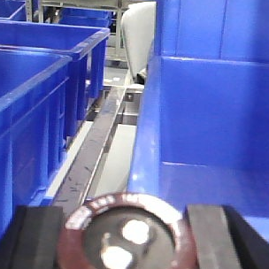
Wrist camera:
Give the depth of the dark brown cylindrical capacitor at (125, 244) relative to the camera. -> Roughly 91 mm from the viewpoint.
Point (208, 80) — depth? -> It's roughly 632 mm from the lens.
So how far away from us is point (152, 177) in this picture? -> Roughly 255 mm.
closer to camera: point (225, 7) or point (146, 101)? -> Point (146, 101).
